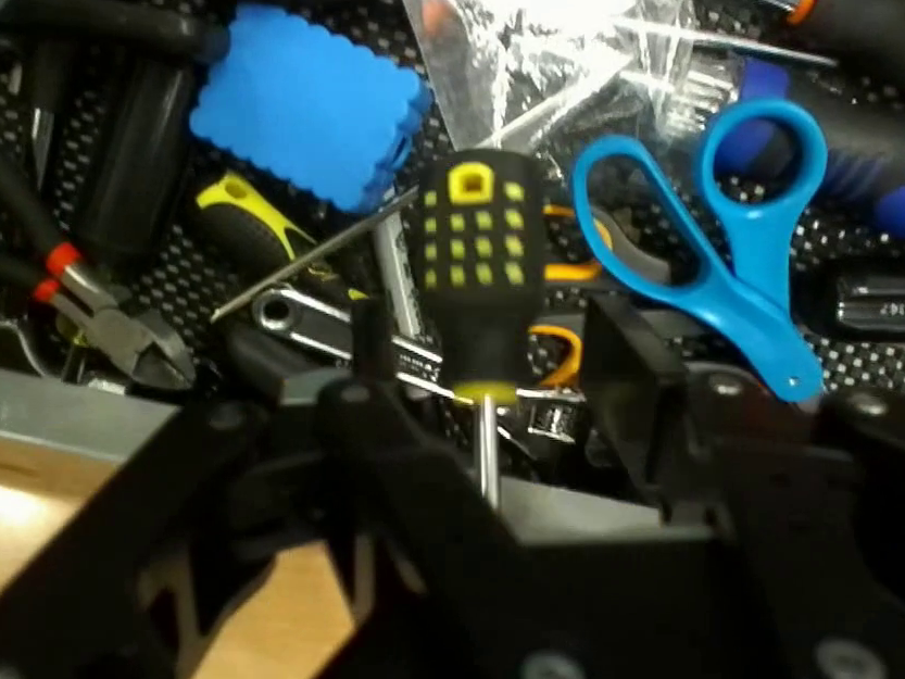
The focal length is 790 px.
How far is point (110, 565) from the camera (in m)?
0.092
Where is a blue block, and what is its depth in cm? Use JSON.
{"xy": [311, 103], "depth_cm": 24.5}
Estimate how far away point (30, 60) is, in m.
0.262
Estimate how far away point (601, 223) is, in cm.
27.2
